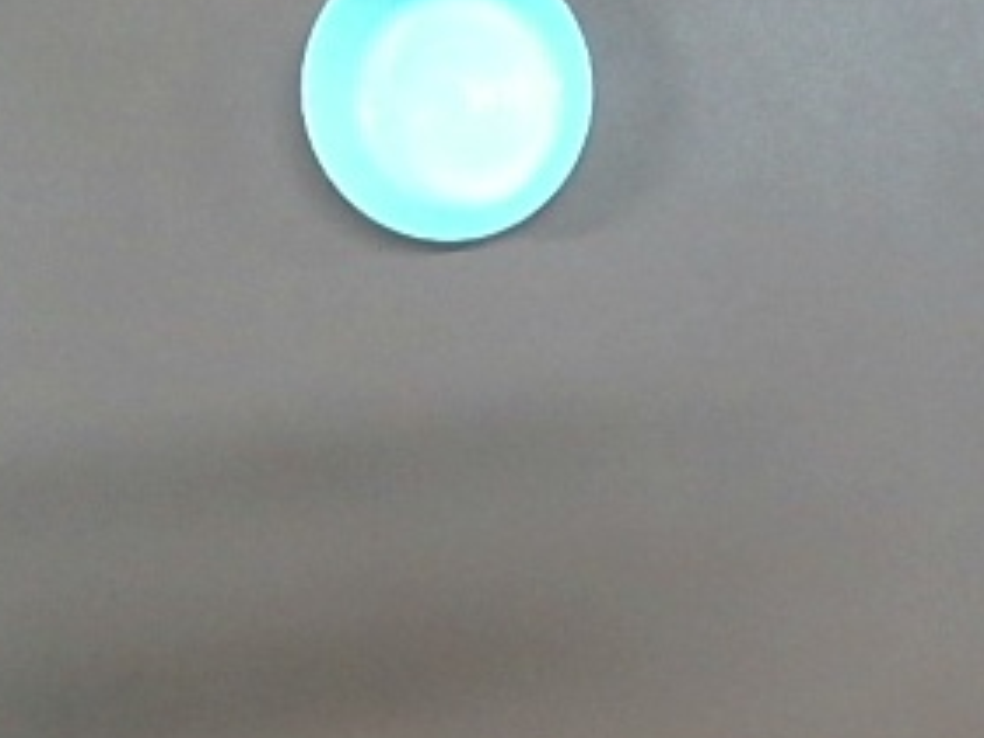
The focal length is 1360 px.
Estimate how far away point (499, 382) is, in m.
0.621
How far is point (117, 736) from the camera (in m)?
0.667
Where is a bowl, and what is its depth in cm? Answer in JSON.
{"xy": [442, 75], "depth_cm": 59.0}
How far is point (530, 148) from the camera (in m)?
0.594
